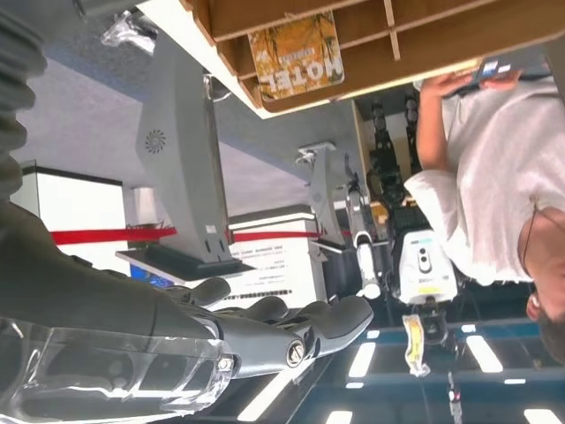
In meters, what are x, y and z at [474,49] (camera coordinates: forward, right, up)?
(0.236, 0.118, 0.100)

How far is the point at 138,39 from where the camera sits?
5.097 ft

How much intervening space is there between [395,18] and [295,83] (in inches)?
2.71

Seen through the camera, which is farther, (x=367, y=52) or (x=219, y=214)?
(x=219, y=214)

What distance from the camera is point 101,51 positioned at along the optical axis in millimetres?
1610

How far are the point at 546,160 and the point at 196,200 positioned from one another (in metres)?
1.07

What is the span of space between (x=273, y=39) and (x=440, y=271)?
184.8 cm

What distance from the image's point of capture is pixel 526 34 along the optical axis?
8.92 inches

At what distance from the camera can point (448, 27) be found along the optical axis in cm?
24.0

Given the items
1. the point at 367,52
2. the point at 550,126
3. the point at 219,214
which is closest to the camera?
the point at 367,52

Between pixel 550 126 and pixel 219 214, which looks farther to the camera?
pixel 219 214

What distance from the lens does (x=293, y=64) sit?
24.2 centimetres

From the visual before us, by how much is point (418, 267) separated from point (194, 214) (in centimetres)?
114.4

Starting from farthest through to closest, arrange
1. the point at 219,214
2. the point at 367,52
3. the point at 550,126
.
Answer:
the point at 219,214
the point at 550,126
the point at 367,52

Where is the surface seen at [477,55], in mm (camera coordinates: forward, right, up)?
(235, 120, 96)

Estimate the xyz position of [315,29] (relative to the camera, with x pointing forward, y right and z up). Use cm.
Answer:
(23.2, 2.0, 11.1)

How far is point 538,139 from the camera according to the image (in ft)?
3.02

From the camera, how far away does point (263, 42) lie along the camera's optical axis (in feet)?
0.80

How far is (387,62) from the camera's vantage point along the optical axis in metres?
0.25

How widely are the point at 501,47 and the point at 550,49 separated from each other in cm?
10.9

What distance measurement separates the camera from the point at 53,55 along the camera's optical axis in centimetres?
159.3

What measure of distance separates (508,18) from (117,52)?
5.693 ft
